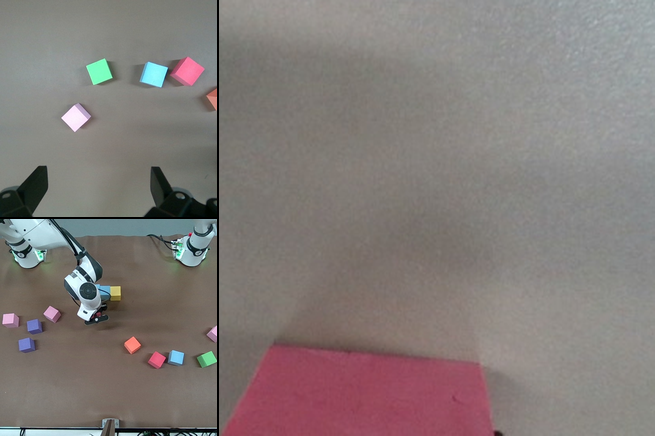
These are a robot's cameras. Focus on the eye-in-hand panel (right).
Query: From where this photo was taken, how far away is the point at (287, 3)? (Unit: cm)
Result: 14.6 cm.
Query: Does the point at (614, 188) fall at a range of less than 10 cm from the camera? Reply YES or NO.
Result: NO.
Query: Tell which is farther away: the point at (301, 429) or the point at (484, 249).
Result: The point at (484, 249).
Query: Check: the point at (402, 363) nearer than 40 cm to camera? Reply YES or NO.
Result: YES.
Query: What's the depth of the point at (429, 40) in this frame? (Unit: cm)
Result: 14.9 cm.
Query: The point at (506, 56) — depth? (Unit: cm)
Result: 15.0 cm.
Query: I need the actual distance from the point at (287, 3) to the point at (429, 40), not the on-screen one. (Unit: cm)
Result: 3.5 cm.
